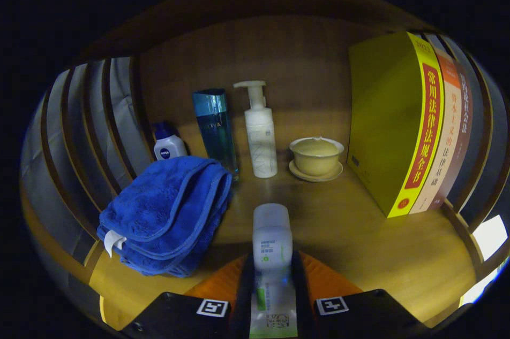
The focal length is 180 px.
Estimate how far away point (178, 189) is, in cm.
16.5
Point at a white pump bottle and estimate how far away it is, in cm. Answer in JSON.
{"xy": [260, 132], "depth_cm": 26.5}
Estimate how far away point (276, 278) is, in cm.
11.2
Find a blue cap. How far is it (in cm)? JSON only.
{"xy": [163, 130], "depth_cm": 25.8}
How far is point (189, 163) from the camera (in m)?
0.20
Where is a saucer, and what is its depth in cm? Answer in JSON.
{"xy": [323, 178], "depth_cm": 27.3}
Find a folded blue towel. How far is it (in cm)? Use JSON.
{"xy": [167, 215], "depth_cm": 15.1}
